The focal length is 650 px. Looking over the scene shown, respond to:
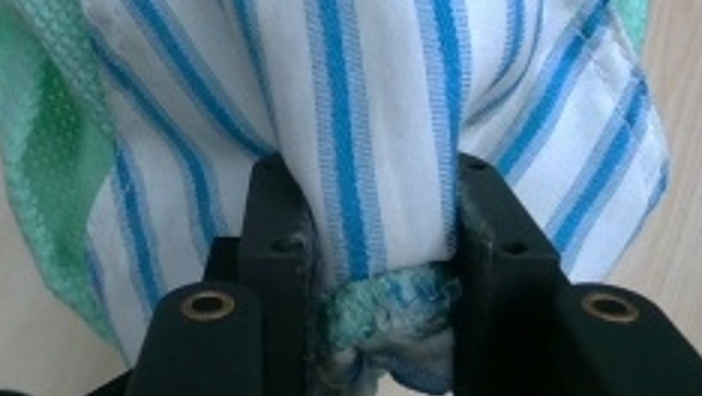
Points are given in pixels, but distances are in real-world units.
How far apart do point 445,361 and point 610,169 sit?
3.9 centimetres

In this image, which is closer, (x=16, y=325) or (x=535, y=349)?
(x=535, y=349)

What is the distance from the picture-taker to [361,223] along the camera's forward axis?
3.43 inches

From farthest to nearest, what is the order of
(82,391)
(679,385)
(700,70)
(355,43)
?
(700,70), (82,391), (355,43), (679,385)

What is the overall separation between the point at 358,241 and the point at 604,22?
0.164 ft

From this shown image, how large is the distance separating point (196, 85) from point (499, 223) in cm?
4.7

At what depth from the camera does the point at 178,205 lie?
0.10 meters

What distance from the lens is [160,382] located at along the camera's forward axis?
2.30 inches

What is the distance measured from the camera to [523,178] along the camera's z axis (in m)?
0.10

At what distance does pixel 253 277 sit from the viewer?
0.08 metres

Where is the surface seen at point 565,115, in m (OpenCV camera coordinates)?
(0.032, -0.013, 0.100)

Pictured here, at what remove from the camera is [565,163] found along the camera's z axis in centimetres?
10.1

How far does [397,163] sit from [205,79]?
3.1 centimetres

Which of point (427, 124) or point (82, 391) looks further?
point (82, 391)

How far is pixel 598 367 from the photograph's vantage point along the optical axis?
6.3 centimetres

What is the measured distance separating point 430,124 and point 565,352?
0.106ft

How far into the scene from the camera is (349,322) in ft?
0.29

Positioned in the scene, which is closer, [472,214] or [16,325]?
[472,214]

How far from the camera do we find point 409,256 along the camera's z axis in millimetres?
88

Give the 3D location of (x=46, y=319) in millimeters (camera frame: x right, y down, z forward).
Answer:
(-96, 38, 200)

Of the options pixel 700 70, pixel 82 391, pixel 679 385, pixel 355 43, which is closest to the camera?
pixel 679 385

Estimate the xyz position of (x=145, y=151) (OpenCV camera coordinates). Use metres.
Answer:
(-0.033, -0.007, 0.101)

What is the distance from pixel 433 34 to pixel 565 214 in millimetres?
37
